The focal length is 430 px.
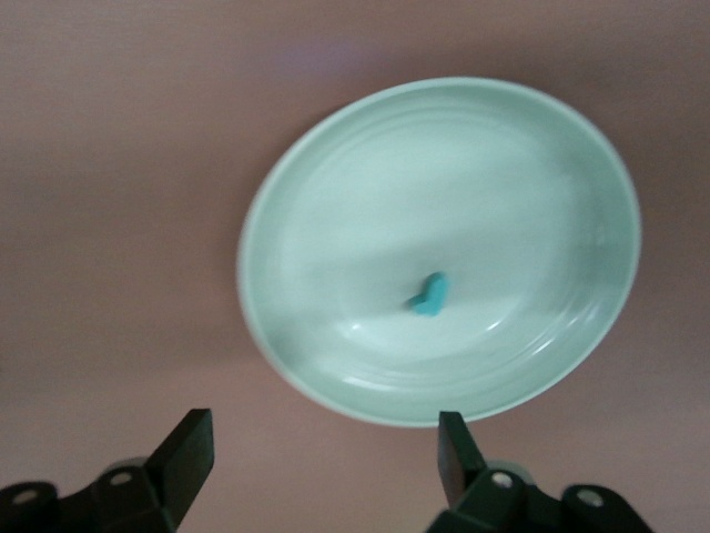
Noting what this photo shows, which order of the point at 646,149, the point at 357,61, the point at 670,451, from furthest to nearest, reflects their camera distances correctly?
the point at 670,451 → the point at 646,149 → the point at 357,61

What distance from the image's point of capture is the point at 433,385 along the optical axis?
10.64 inches

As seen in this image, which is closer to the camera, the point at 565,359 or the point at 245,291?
the point at 245,291

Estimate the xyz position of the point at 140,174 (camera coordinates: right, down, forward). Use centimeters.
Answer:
(-10.8, -4.7, 21.3)

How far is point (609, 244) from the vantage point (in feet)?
0.710

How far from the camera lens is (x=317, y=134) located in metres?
0.182

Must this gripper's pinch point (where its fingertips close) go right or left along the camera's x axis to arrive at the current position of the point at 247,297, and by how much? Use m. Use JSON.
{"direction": "left", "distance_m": 0.045}

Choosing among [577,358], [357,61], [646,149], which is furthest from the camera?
[577,358]

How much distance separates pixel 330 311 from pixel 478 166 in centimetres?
11.3

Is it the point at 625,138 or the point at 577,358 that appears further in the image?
the point at 577,358

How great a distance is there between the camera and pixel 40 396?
28.4 centimetres

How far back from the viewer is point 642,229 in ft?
0.755

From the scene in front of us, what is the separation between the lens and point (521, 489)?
0.104 meters

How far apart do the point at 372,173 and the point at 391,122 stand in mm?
27

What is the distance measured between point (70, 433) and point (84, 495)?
0.242 metres

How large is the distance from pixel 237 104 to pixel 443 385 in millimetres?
199

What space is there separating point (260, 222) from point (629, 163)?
0.608 ft

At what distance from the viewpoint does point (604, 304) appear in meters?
0.229

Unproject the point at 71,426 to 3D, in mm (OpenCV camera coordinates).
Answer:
(-201, 111, 298)

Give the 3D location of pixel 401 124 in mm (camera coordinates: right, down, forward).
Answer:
(20, -65, 195)

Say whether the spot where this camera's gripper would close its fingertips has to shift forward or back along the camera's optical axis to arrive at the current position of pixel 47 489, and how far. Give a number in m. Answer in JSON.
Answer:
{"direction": "back", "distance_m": 0.061}

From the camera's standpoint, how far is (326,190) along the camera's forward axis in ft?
0.696

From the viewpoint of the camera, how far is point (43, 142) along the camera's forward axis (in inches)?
8.06

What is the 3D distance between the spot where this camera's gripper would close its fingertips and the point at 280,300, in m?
0.090

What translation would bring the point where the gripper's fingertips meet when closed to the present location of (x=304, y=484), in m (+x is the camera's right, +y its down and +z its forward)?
(-0.031, 0.108, 0.168)

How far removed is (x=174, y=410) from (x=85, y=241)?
0.423 feet

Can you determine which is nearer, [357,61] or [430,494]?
[357,61]
